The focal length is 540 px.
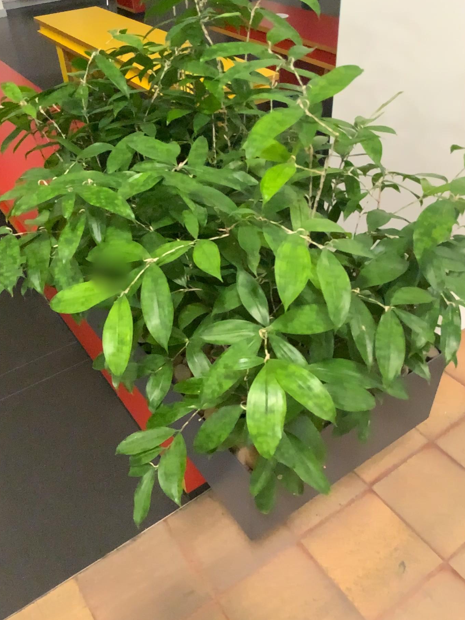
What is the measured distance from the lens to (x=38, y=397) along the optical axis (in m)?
1.75

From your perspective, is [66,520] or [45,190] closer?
[45,190]

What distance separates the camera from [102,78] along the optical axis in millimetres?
1136

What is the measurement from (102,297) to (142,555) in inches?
32.7

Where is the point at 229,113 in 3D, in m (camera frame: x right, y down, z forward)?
(-0.01, -0.44, 1.20)

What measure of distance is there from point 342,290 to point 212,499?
3.25 ft

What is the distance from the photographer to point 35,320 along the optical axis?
2032 mm

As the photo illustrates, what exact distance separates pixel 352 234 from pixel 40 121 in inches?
30.9

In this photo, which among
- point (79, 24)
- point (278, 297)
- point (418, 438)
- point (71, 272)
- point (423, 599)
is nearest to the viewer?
point (278, 297)

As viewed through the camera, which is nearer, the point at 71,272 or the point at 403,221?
the point at 71,272

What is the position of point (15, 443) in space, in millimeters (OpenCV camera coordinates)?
(-647, 398, 1610)

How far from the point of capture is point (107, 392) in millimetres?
1758

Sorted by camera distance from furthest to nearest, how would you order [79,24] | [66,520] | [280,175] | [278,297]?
[79,24]
[66,520]
[278,297]
[280,175]

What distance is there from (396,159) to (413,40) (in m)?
0.32

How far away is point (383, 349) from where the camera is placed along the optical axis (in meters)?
0.71

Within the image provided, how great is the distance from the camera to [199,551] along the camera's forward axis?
1346 mm

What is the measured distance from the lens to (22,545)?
4.50 ft

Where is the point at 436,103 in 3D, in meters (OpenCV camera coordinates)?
(0.55, -0.56, 1.46)

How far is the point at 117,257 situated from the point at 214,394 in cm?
25

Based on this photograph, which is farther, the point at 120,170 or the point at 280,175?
the point at 120,170

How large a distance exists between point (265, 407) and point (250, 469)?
302mm

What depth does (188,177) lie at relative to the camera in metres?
0.80

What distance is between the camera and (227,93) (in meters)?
0.97
